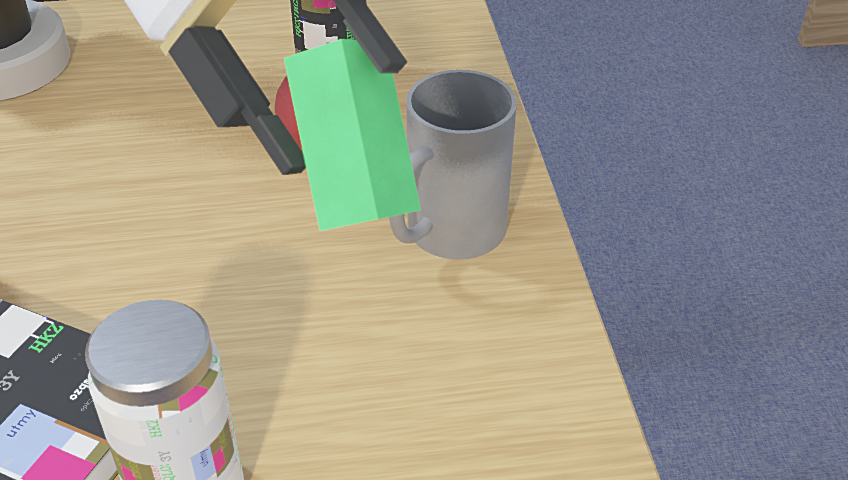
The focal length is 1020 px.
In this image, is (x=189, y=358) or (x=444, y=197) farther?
(x=444, y=197)

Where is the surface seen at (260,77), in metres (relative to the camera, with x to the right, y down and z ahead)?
(-0.139, -0.138, 0.864)

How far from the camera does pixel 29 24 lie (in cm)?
84.9

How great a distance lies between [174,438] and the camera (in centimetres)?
48.0

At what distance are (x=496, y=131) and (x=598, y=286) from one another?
51.70 inches

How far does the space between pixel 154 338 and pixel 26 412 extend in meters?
0.15

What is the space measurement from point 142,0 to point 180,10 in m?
0.02

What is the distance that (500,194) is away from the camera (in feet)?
2.23

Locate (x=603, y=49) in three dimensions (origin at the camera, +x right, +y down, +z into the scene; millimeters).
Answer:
(442, -469, 2511)

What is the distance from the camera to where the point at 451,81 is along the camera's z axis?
0.68 metres

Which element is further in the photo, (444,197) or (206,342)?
(444,197)

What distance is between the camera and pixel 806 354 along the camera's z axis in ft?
5.87

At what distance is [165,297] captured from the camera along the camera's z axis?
67.4 cm

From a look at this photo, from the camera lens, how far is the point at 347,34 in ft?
2.62

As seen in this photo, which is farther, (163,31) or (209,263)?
(209,263)

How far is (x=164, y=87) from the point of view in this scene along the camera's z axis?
2.796ft

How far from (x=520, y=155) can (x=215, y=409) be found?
0.37 metres
